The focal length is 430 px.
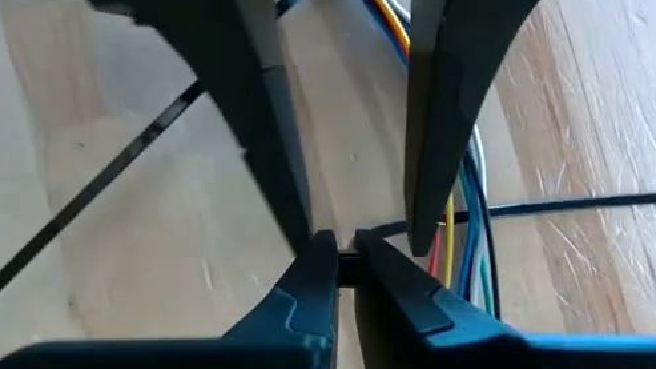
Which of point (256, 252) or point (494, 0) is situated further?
point (256, 252)

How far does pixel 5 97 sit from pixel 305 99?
108 millimetres

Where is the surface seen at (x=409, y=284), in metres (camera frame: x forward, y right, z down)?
(0.076, 0.014, 0.017)

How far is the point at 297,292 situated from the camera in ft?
0.233

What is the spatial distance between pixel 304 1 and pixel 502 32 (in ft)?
0.337

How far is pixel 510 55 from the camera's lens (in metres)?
0.181

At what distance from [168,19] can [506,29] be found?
0.213ft

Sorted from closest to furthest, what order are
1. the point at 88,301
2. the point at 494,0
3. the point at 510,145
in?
the point at 494,0
the point at 88,301
the point at 510,145

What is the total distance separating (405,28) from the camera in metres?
0.173

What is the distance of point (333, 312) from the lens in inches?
2.58

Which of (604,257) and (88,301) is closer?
(88,301)

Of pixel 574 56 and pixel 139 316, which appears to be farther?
pixel 574 56

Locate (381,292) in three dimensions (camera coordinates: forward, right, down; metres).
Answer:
(0.076, 0.009, 0.019)

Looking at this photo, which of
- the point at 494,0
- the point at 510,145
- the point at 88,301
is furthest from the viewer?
the point at 510,145

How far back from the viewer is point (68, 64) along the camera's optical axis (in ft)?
0.500

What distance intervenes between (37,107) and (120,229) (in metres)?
0.053

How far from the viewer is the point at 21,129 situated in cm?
14.9

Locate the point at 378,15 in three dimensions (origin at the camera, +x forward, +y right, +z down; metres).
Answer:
(0.172, 0.020, -0.067)

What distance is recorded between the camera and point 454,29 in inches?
3.33

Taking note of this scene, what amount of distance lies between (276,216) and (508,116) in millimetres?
119

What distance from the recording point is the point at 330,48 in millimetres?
169

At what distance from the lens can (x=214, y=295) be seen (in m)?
0.158

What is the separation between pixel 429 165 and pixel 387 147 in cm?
7.2
